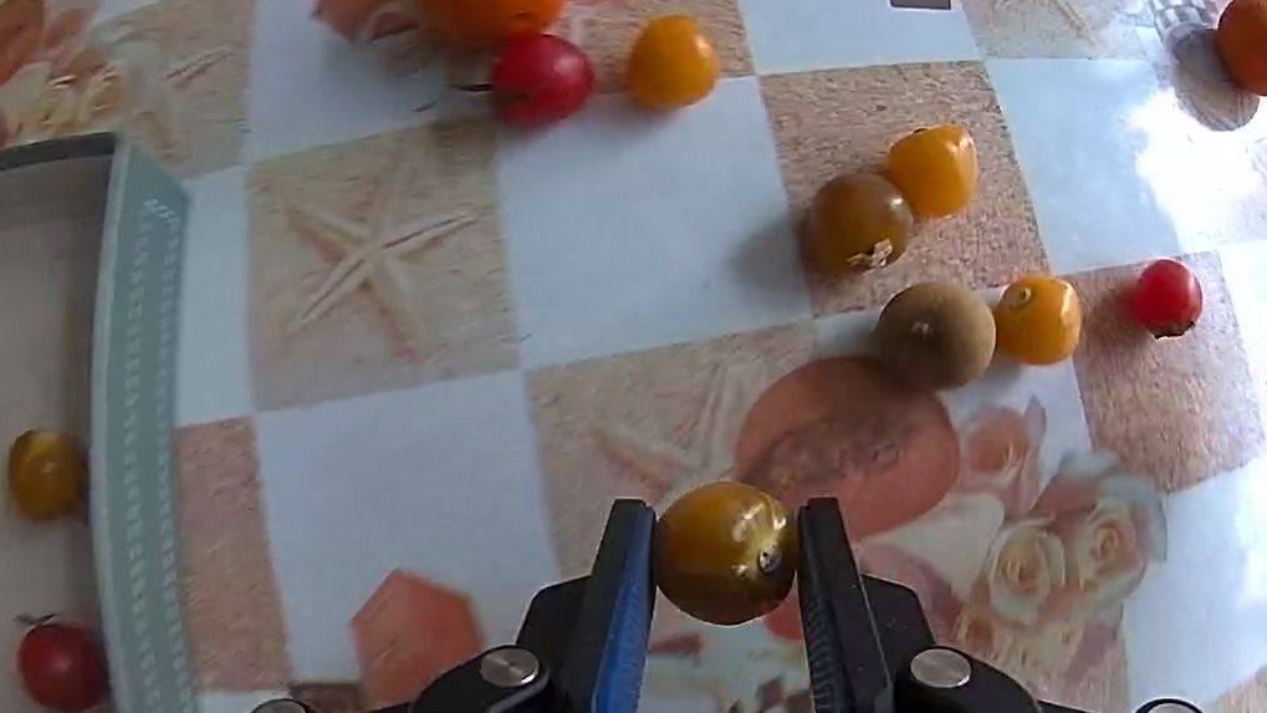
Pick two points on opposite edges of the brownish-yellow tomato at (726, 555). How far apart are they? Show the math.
Actual size ≈ 2.2 cm
Opposite edges: (726, 480), (726, 625)
Size in the image = 625 - 480 = 145 px
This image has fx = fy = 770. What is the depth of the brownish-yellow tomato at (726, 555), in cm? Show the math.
Depth = focal length · actual size / size in the image = 770 · 2.2 / 145 = 11.7 cm
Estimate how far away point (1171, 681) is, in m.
0.166
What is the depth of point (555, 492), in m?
0.158
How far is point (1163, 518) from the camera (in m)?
0.175
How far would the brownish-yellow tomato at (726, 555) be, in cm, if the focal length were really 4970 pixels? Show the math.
Depth = focal length · actual size / size in the image = 4970 · 2.2 / 145 = 75.4 cm
